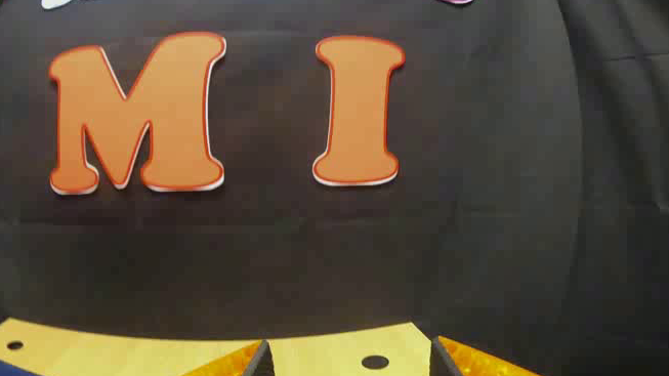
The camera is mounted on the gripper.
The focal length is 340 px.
Find the depth of pixel (289, 57). Use cm. A rough figure will do. Spell it out. Forty-seven centimetres.
Pixel (316, 139) or pixel (542, 344): which one is farther away from the camera? Pixel (542, 344).
Which one is deeper in the image, pixel (444, 176) or pixel (98, 57)? Pixel (444, 176).
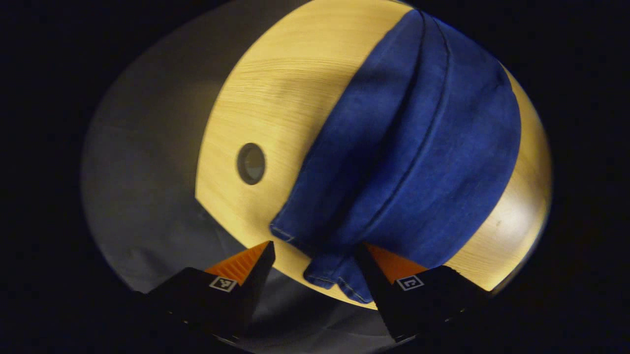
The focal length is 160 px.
Find the depth of pixel (328, 146). Use cm. A rough figure will do. Spell it out. Twelve centimetres.
Pixel (325, 145) or pixel (405, 127): which one is farther away from the camera? Pixel (325, 145).
Which one is deeper in the image, pixel (427, 212) or pixel (326, 216)? Pixel (326, 216).
